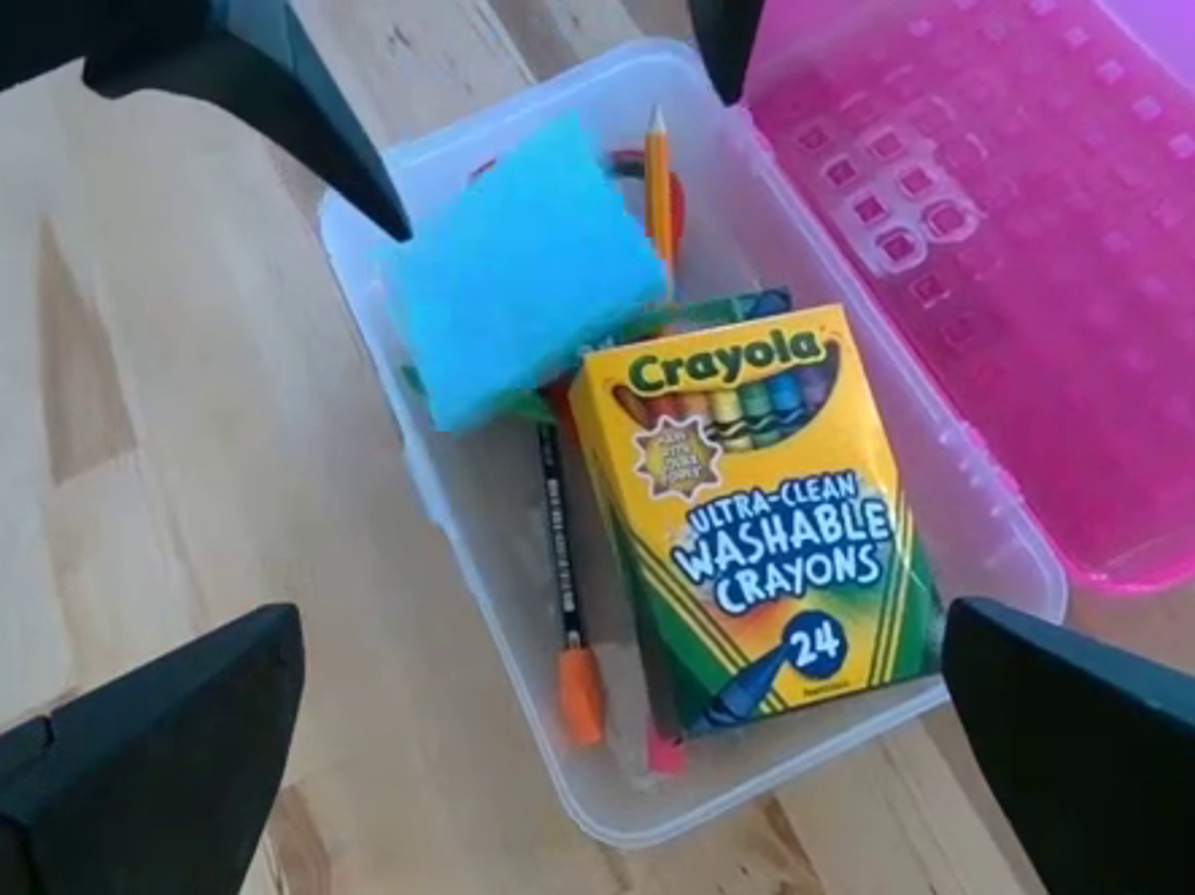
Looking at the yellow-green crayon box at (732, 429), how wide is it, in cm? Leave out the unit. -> 7.3
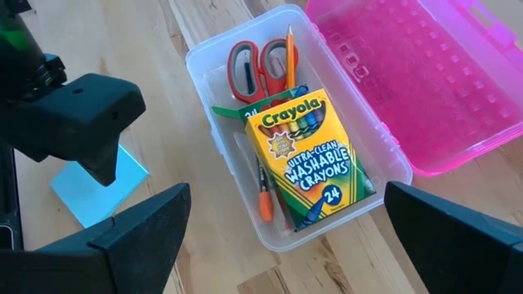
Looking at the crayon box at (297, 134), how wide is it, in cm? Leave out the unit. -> 7.0
